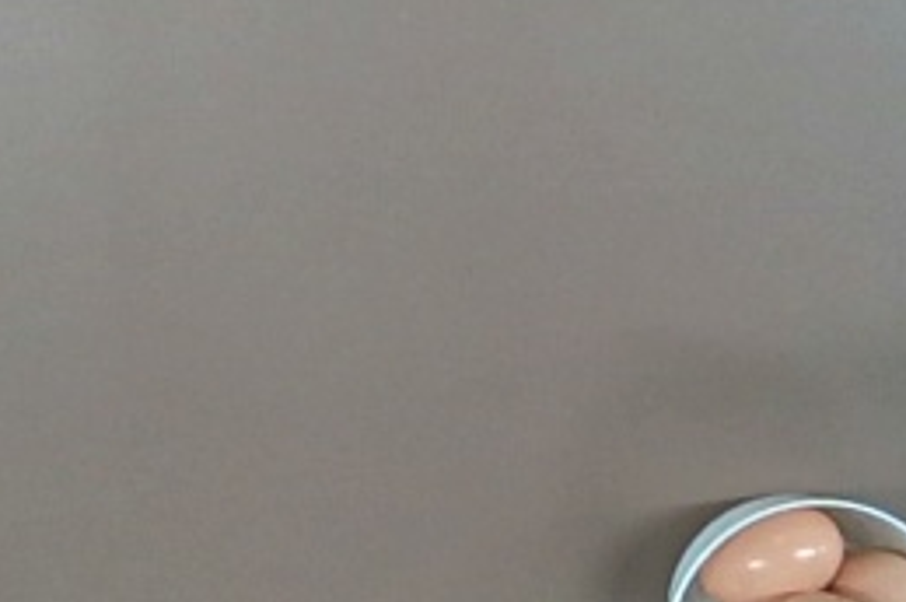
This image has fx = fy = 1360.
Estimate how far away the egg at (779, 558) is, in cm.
53.8
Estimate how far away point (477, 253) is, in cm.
56.0
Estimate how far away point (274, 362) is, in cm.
56.8
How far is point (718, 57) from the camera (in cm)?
54.7
